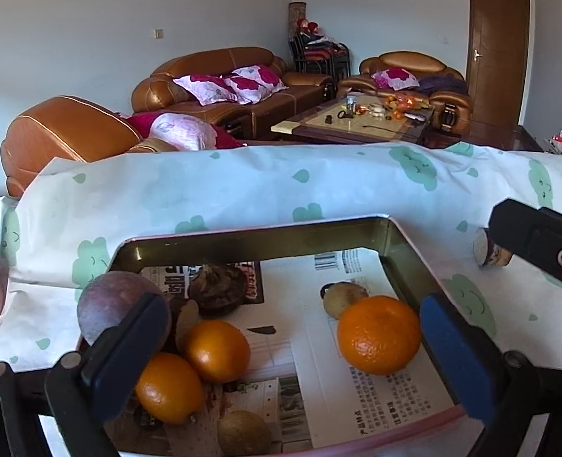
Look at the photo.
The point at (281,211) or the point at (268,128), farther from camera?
the point at (268,128)

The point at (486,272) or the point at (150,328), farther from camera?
the point at (486,272)

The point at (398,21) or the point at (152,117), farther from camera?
the point at (398,21)

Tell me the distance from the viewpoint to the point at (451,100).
2.67 meters

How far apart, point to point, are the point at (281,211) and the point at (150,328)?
0.17 meters

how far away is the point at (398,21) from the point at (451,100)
1.58 meters

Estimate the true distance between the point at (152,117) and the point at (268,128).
1.25 meters

